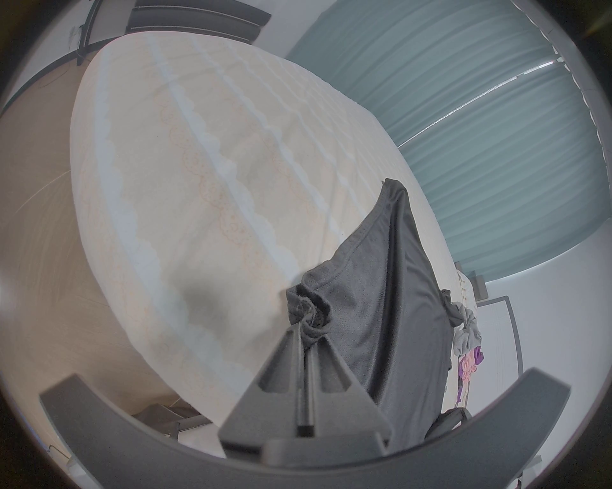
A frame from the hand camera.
<question>Along the viewing direction, how far away is the spot at pixel (272,148)? No need to be exact.</question>
<answer>roughly 6 inches</answer>
<question>Do you think the spot at pixel (347,235) or the spot at pixel (366,164) is closer to the camera?</question>
<answer>the spot at pixel (347,235)</answer>
<question>I want to know how far the spot at pixel (177,239) is from the spot at pixel (366,164). No need to be exact.</question>
<answer>roughly 13 inches</answer>
<question>What distance separates the spot at pixel (371,195) from the camera? No need to be exact.</question>
<answer>roughly 10 inches</answer>
<question>Straight-line distance, the spot at pixel (186,352) to the spot at pixel (272,148)? No need to be exact.</question>
<answer>roughly 7 inches</answer>
<question>Which is farther out, the spot at pixel (177,239) or the spot at pixel (311,291)?</question>
<answer>the spot at pixel (311,291)</answer>
<question>In three-dimensional space, how far apart are the spot at pixel (371,195) and the spot at pixel (311,291)? No need to be exact.</question>
<answer>roughly 9 inches</answer>
<question>How far into the scene is the spot at pixel (186,352), counting from the camera? No need to be exact.</question>
<answer>roughly 3 inches</answer>
